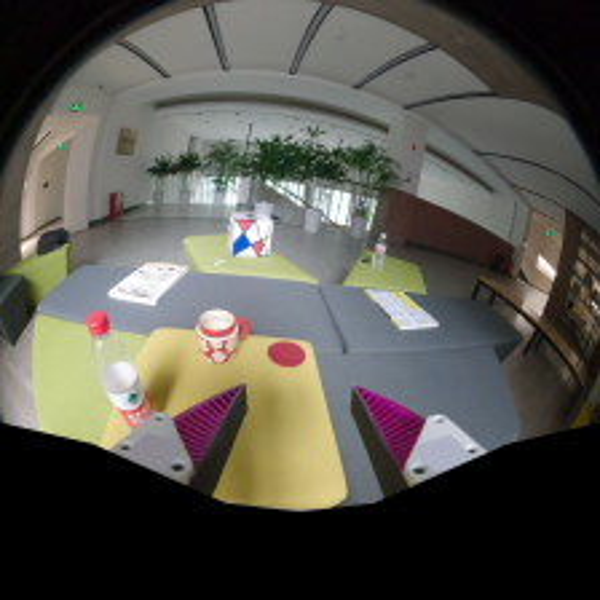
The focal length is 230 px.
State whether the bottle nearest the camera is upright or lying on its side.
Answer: Upright
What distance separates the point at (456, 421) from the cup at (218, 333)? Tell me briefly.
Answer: 61.7 cm
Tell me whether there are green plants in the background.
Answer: Yes, there are several leafy green plants in the background.
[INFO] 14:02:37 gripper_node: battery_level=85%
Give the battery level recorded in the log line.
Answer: 85%
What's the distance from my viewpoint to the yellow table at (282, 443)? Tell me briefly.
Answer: 34.7 cm.
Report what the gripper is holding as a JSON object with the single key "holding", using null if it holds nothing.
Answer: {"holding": null}
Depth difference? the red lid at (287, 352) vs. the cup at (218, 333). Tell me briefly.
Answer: Around 10.9 cm, I think.
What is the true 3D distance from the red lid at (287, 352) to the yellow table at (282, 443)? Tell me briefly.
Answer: Best guess: 23.8 cm.
